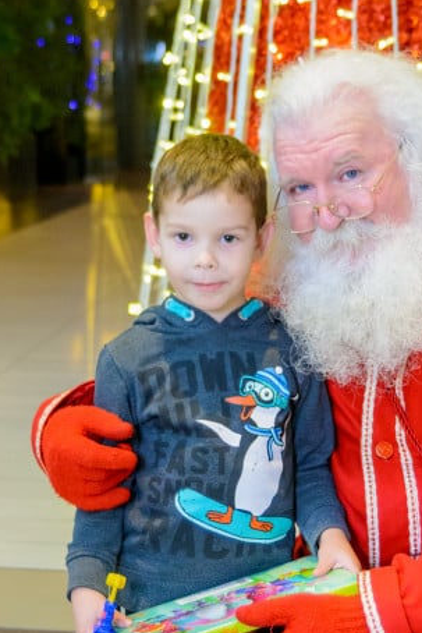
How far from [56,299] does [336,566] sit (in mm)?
5700

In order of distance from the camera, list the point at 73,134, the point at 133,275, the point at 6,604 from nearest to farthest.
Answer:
the point at 6,604 < the point at 133,275 < the point at 73,134

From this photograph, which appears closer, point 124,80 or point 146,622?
point 146,622

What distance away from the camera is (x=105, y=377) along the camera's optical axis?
77.9 inches

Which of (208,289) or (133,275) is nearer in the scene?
(208,289)

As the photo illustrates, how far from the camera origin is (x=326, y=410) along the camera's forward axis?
1997 mm

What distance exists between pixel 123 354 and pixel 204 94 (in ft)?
6.29

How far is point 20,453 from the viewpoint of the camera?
180 inches

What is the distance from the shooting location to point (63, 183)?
48.0 ft

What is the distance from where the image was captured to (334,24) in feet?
11.7

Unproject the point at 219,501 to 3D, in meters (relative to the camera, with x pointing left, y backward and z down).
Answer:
(-0.01, -1.91, 0.26)

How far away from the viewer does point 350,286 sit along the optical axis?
6.36 feet

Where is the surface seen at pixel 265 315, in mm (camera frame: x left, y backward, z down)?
(-80, -2019, -1)

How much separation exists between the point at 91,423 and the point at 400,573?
1.54 feet

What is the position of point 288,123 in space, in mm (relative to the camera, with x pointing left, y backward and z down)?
(-110, -1945, -272)

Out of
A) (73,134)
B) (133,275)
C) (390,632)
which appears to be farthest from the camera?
(73,134)

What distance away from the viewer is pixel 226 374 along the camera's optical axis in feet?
6.38

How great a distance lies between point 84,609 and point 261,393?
387 millimetres

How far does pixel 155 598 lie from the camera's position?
1929 mm

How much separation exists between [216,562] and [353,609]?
0.24 metres

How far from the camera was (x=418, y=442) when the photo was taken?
192cm

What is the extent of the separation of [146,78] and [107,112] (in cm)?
57

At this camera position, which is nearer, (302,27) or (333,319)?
(333,319)
